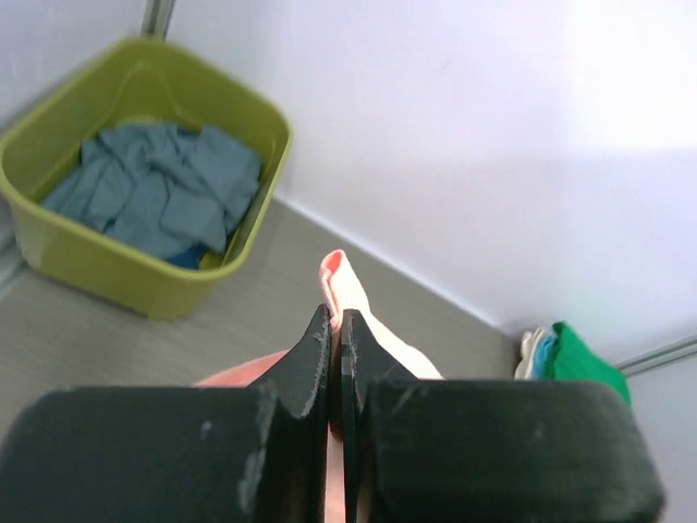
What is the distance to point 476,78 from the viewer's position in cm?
62.0

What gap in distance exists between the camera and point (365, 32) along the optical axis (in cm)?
60.3

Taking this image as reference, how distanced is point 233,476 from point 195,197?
0.64 metres

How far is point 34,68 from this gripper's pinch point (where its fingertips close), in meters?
0.50

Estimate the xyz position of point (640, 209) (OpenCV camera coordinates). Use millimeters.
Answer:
(494, -92, 717)

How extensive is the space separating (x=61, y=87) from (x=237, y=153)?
25.4 centimetres

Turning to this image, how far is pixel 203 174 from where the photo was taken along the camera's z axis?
25.27 inches

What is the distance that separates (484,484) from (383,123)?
71.2 cm

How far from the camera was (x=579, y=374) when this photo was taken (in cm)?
84.1

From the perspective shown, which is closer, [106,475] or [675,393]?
[106,475]

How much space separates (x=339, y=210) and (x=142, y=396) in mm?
817

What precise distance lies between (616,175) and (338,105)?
46.4 centimetres

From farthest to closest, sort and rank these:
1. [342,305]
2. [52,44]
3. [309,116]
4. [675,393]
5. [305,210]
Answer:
[675,393]
[305,210]
[309,116]
[52,44]
[342,305]

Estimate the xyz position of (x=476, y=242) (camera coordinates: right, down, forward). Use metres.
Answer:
(0.248, -0.042, 0.834)

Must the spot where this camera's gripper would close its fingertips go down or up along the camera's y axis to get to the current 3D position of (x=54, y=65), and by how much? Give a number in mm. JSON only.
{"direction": "up", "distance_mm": 245}

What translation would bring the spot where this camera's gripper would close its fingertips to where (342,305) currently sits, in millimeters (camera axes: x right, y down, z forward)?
(1, -3, 3)

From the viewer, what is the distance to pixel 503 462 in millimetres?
31

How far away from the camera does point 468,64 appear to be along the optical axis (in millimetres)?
608

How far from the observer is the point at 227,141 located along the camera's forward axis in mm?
702

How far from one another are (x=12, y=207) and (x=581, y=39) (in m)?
0.70

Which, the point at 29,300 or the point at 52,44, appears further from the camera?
the point at 29,300

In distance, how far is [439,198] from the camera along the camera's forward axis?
780 millimetres

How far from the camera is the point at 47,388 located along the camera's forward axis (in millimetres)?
478

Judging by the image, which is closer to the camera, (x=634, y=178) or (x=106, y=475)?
(x=106, y=475)

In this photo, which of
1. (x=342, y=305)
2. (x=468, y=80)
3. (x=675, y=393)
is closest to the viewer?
(x=342, y=305)

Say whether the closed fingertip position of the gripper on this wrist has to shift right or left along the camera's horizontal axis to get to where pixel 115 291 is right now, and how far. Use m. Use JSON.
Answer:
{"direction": "left", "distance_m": 0.280}

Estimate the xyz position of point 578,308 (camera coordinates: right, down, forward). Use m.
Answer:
(0.491, 0.096, 0.910)
